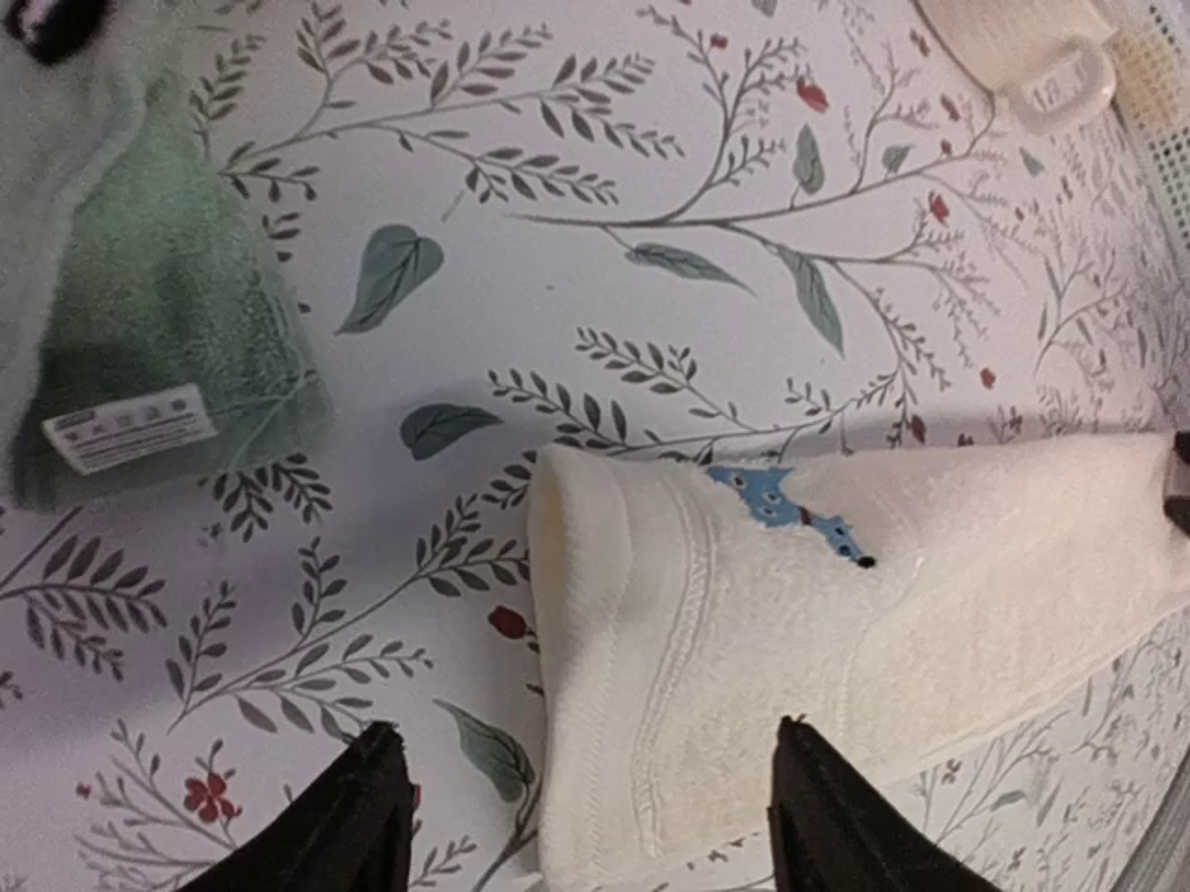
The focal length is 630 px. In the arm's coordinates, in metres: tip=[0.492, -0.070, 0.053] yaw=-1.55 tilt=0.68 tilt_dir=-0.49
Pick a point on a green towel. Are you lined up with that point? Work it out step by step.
Green towel: pixel (171, 298)
Where the gripper would land, going straight down: (538, 710)
Error right in the picture ≈ -0.080 m
Error up in the picture ≈ 0.084 m
Picture right, in the arm's axes = (cos(yaw), sin(yaw)) = (cos(-1.55), sin(-1.55)) = (0.021, -1.000)
Picture up, in the arm's axes = (-sin(yaw), cos(yaw)) = (1.000, 0.021)
Move = error right × picture right + error up × picture up = -0.080 × (0.021, -1.000) + 0.084 × (1.000, 0.021) = (0.082, 0.082) m
Target = tip + move = (0.492, -0.070) + (0.082, 0.082) = (0.574, 0.012) m
Distance to move = √(0.082² + 0.082²) = 0.116 m
Lined up (within 0.02 m)? 0.116 ≥ 0.02, so no
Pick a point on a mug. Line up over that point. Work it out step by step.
Mug: pixel (1006, 41)
Where the gripper would land, going straight down: (538, 710)
Error right in the picture ≈ 0.234 m
Error up in the picture ≈ 0.268 m
Picture right, in the arm's axes = (cos(yaw), sin(yaw)) = (cos(-1.55), sin(-1.55)) = (0.021, -1.000)
Picture up, in the arm's axes = (-sin(yaw), cos(yaw)) = (1.000, 0.021)
Move = error right × picture right + error up × picture up = 0.234 × (0.021, -1.000) + 0.268 × (1.000, 0.021) = (0.273, -0.228) m
Target = tip + move = (0.492, -0.070) + (0.273, -0.228) = (0.765, -0.298) m
Distance to move = √(0.273² + (-0.228)²) = 0.356 m
Lined up to begin with (within 0.02 m)? 0.356 ≥ 0.02, so no
